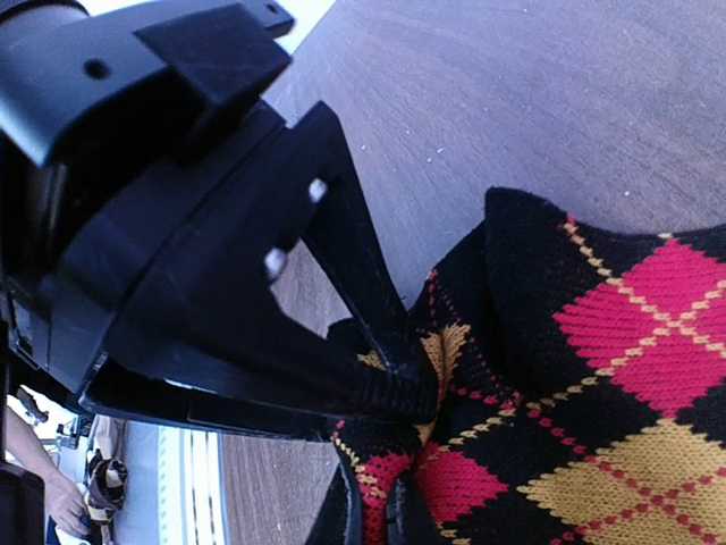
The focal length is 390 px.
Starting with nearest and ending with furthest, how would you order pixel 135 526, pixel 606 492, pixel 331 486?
pixel 606 492 → pixel 331 486 → pixel 135 526

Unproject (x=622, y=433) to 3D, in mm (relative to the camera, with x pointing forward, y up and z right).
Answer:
(56, -30, 46)

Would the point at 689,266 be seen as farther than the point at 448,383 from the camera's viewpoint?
No

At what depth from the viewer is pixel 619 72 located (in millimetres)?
88

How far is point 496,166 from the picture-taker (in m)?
0.12

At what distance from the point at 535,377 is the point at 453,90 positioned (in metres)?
0.12

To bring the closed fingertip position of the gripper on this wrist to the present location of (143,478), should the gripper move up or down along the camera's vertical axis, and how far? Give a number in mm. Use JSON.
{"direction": "down", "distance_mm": 154}

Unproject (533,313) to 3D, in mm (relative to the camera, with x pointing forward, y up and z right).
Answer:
(77, -9, 35)

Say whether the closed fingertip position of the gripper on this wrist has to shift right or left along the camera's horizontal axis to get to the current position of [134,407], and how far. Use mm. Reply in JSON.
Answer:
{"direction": "left", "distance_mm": 53}

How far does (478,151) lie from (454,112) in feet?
0.09

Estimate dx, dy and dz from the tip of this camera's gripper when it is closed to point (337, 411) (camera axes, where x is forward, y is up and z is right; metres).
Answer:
(-0.022, 0.027, -0.008)

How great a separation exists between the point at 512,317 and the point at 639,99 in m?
0.07

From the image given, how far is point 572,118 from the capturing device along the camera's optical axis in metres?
0.10

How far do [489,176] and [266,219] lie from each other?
0.08 metres

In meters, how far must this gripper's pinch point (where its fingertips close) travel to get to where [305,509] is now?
0.06

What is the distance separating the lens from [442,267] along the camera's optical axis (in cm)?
10.8

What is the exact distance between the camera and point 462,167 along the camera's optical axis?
0.421ft

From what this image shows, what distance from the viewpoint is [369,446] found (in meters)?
0.08

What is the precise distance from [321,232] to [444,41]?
0.14 m

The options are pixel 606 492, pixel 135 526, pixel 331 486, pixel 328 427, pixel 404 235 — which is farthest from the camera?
pixel 135 526

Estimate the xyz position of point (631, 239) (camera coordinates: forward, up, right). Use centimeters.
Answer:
(7.0, 0.7, 5.7)

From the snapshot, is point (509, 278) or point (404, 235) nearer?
point (509, 278)

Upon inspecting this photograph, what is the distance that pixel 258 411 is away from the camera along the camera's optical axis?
0.09 meters

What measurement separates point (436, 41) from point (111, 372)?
196mm

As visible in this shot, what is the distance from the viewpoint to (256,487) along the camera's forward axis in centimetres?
15.5

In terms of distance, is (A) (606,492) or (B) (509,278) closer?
(A) (606,492)

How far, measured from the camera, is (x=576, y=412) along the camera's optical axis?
0.06 m
